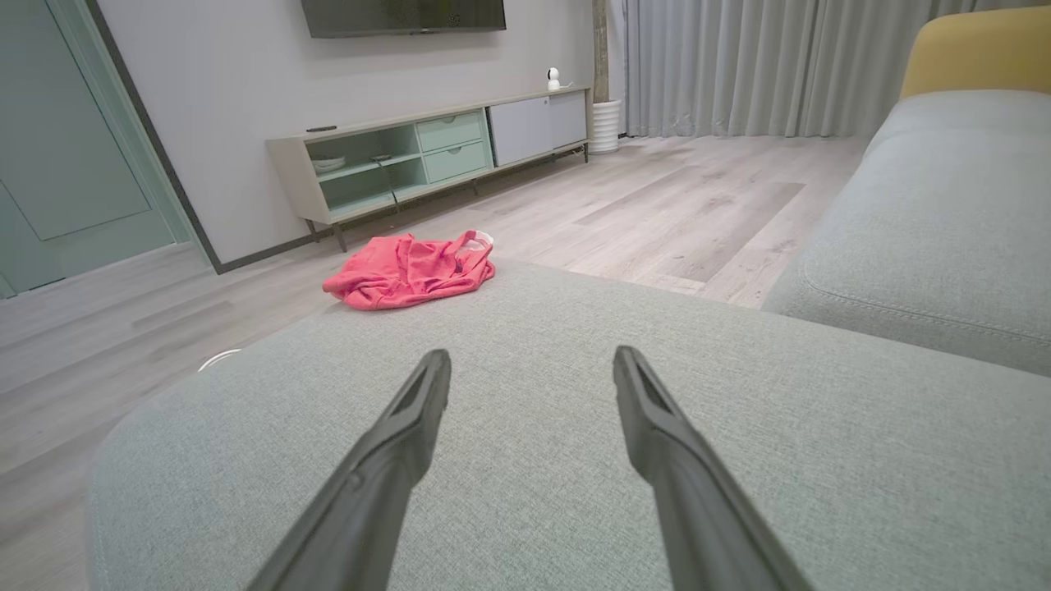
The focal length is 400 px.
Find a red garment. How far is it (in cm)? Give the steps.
Position in the image: (410, 271)
Endpoints: (327, 278), (492, 263)
Size in pixels = sqrt((492 - 327)**2 + (278 - 263)**2) = 166 px
Real size ~ 20.2 cm
Depth = focal length * real size / size in pixels = 400 * 20.2 / 166 = 48.7 cm
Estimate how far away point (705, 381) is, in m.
0.270
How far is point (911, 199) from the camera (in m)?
0.575
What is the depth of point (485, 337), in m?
0.359
